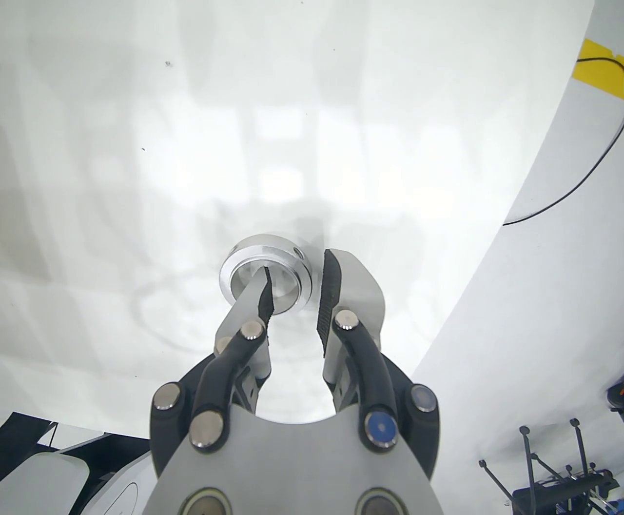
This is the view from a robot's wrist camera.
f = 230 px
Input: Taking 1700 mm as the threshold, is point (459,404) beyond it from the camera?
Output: No
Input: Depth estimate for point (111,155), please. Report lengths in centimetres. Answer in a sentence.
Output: Along the camera's viewing axis, point (111,155) is 10.4 cm out.
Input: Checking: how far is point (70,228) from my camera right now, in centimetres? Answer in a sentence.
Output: Seen from the camera, point (70,228) lies at a depth of 12.4 cm.
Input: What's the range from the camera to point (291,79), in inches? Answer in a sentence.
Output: The camera is separated from point (291,79) by 3.5 in.
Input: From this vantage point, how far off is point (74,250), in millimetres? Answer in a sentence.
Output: Looking through the camera, point (74,250) is about 131 mm away.
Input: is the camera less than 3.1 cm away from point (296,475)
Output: No
